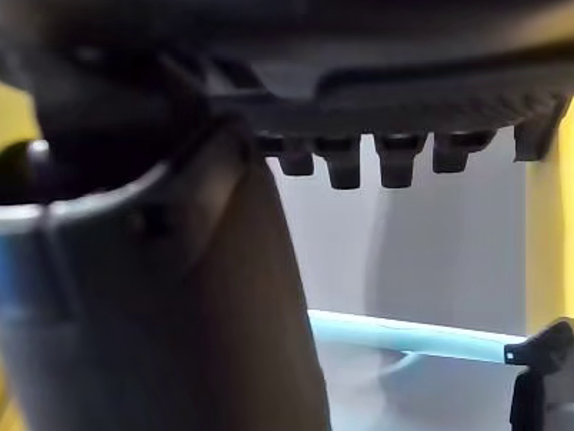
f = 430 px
What depth does the camera see the spot at pixel (279, 89) at?
6.2cm
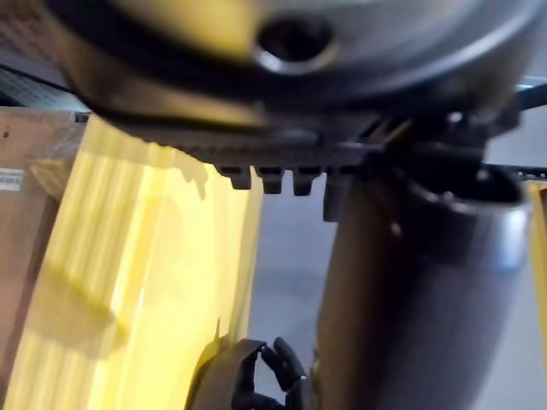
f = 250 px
What depth does the camera see the spot at pixel (191, 388) at?
24.7cm
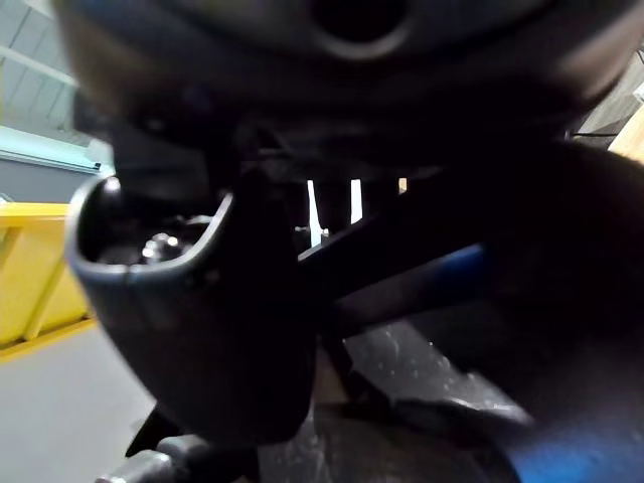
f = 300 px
What depth does the camera see the spot at pixel (336, 51) at?
4.2cm
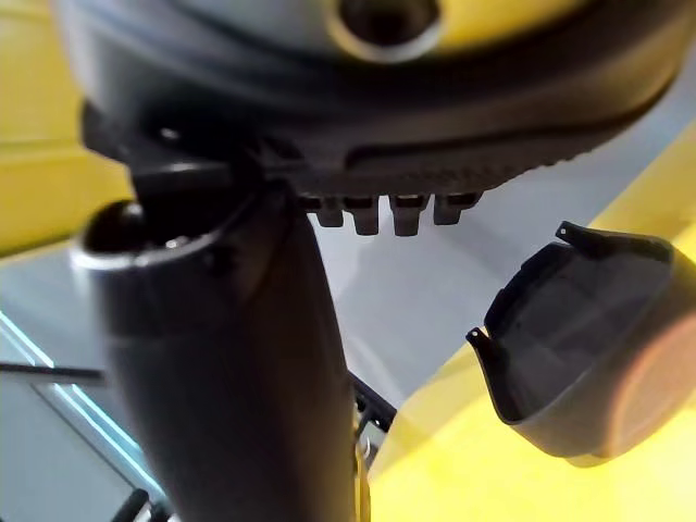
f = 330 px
What depth does the camera see the spot at pixel (259, 502) at?
6.1cm
